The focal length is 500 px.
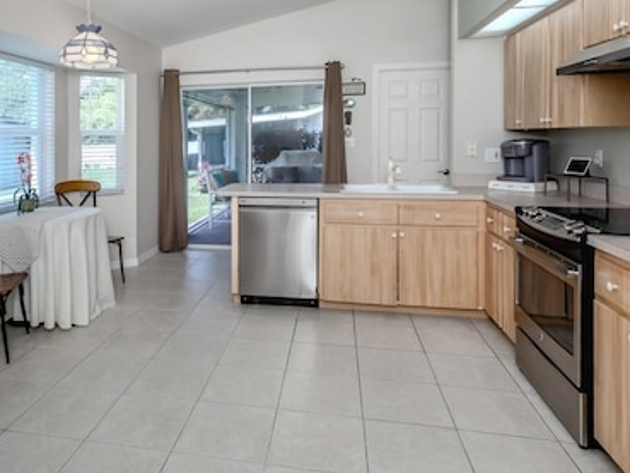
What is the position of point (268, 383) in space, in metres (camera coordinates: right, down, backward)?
(-0.26, 0.79, -2.73)

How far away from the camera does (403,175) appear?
5696mm

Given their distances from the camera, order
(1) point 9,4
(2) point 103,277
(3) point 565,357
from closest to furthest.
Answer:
(3) point 565,357
(1) point 9,4
(2) point 103,277

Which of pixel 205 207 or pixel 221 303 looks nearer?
pixel 221 303

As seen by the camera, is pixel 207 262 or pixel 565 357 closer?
pixel 565 357

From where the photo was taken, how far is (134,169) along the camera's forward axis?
527cm

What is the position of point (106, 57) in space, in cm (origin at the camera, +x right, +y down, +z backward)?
(-155, -133, -361)

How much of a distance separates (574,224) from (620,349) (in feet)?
1.90

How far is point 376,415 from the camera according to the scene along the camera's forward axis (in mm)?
2425

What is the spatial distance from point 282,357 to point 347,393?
0.57 m

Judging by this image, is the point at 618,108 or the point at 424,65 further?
the point at 424,65

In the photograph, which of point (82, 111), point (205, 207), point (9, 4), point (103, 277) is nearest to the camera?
point (9, 4)

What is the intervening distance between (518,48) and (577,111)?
101cm

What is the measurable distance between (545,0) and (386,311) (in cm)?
241

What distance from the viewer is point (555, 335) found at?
245 cm

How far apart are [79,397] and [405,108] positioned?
4.43 m

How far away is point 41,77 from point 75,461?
3731mm

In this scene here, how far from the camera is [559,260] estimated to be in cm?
236

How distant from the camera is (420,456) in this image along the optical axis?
6.92 feet

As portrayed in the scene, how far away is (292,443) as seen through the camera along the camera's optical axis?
2.17 metres

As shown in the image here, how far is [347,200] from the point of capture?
387 cm

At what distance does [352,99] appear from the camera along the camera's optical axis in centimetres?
570

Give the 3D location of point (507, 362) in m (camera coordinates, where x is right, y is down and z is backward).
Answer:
(1.13, 0.74, -3.07)
